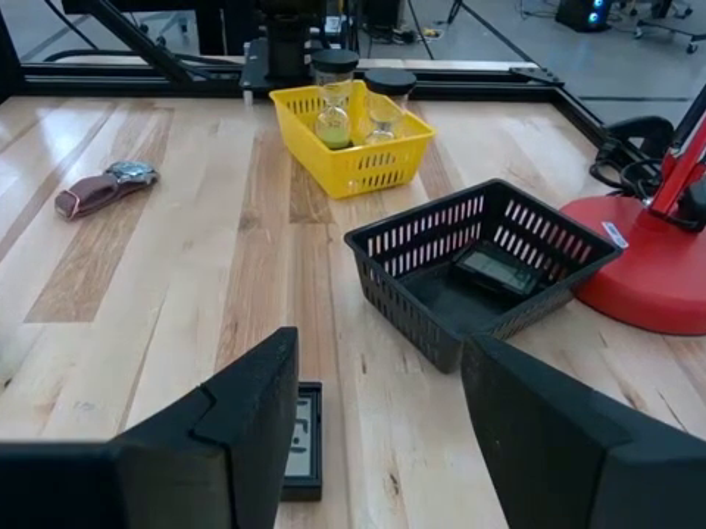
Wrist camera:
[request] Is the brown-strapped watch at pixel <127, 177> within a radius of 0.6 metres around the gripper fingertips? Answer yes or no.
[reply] yes
